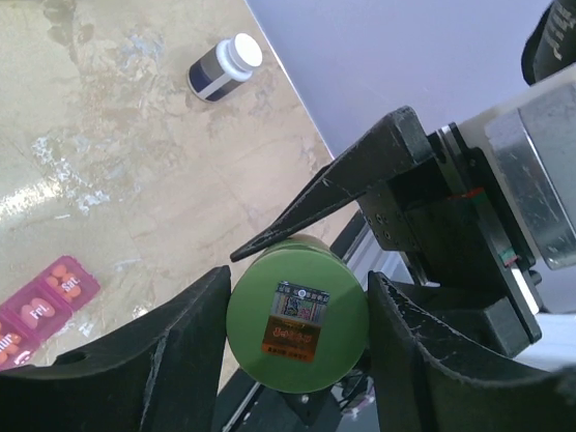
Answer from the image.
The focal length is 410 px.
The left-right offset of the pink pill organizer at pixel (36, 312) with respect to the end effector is 8in to the left.
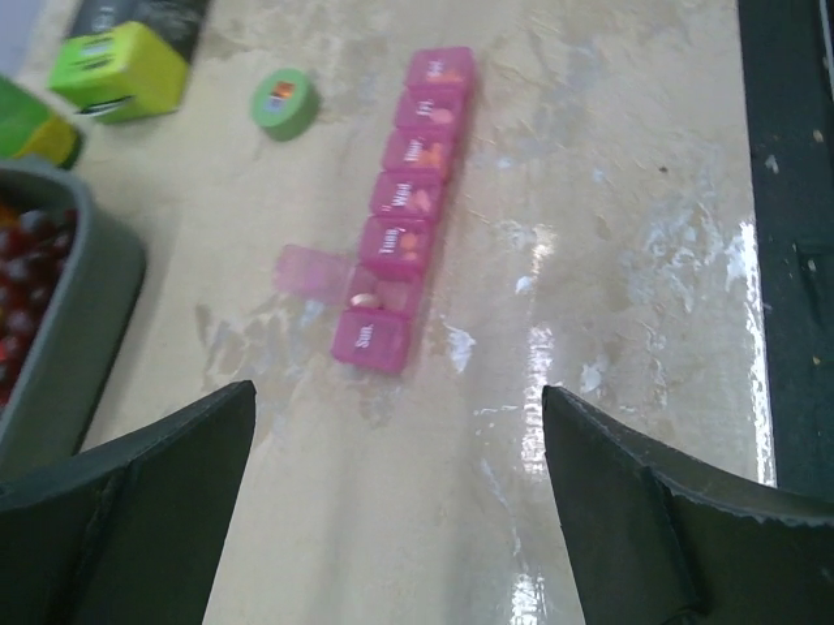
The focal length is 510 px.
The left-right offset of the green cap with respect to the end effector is 4in to the left.
